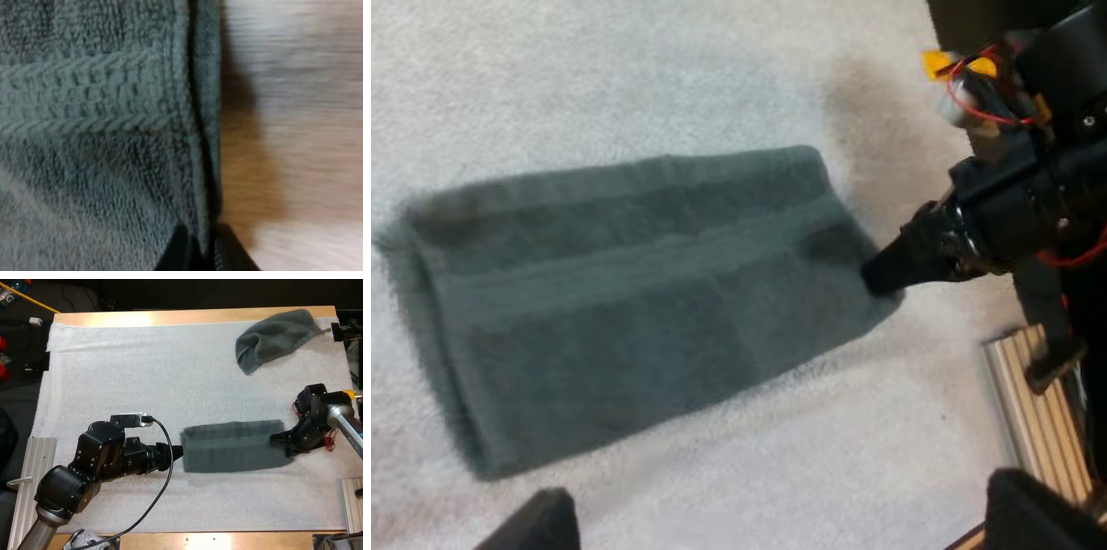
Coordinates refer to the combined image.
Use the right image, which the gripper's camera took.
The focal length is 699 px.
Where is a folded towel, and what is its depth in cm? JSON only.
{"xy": [623, 298], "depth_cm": 35.7}
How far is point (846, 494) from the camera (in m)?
0.44
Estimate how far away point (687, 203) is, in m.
0.40
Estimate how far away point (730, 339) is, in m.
0.40
